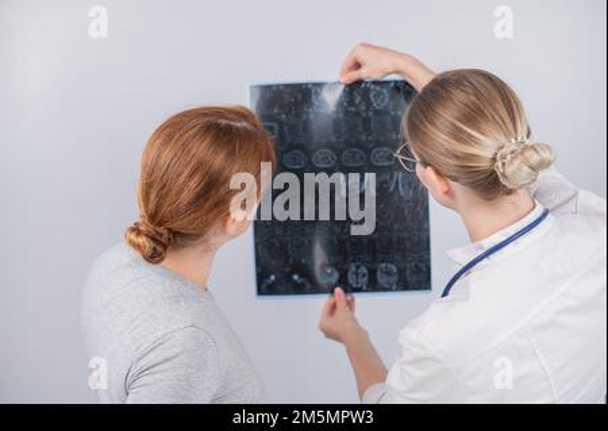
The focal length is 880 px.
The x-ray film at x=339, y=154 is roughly 1.0 feet across.
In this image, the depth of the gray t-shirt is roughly 4.3 feet.
